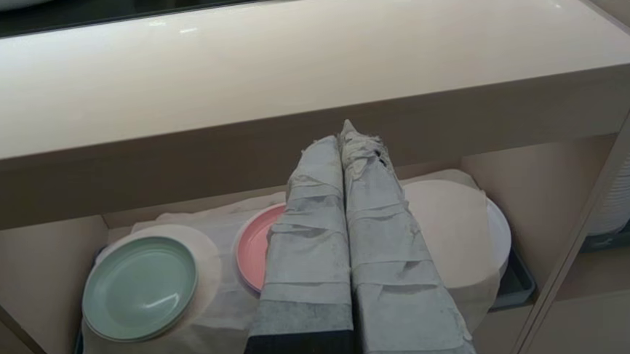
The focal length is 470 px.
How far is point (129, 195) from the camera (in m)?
0.476
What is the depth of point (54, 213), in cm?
48.0
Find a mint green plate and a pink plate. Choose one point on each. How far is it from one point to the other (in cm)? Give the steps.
Mint green plate: at (140, 288), depth: about 78.1 cm
Pink plate: at (253, 234), depth: about 84.0 cm
Difference in the image plane: about 20.2 cm
Depth difference = 84.0 - 78.1 = 5.9 cm
Total distance = sqrt(difference in the image plane^2 + depth difference^2) = sqrt(20.2^2 + 5.9^2) = 21.0 cm
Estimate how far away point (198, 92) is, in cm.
47.4
